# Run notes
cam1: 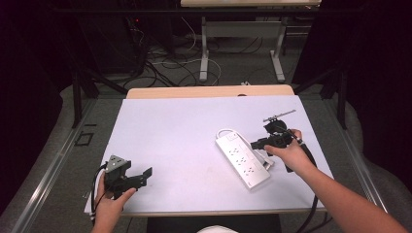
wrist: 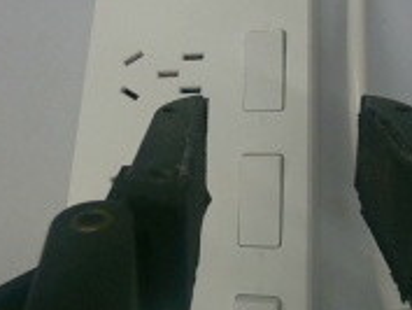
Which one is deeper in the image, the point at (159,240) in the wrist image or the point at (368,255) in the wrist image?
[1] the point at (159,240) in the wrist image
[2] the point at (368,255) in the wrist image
2
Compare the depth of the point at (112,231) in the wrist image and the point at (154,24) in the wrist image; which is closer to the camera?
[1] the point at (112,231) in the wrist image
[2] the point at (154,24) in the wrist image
1
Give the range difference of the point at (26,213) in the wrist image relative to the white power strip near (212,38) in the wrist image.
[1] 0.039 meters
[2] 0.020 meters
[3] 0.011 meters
1
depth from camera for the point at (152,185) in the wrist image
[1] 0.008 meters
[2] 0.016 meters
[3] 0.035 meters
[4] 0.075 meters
4
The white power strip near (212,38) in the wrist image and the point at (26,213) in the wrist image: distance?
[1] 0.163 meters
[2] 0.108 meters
2
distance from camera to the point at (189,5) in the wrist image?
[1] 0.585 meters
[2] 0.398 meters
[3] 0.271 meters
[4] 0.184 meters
4
